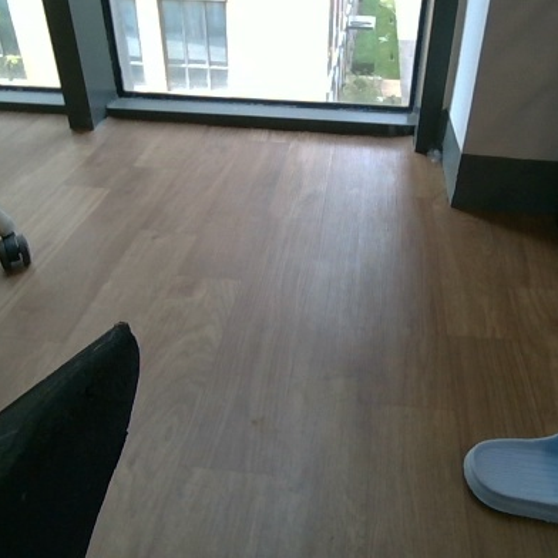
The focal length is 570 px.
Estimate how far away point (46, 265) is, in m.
0.92
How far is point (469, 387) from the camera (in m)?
0.71
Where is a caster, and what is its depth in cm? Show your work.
Pixel: (14, 255)
Endpoints: (7, 235), (19, 268)
Size in the image = sqrt((19 - 7)^2 + (268 - 235)^2) = 35 px
Actual size: about 5.7 cm
Distance from the camera = focal length * actual size / size in the image = 570 * 5.7 / 35 = 92.8 cm
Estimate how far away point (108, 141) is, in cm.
136.6
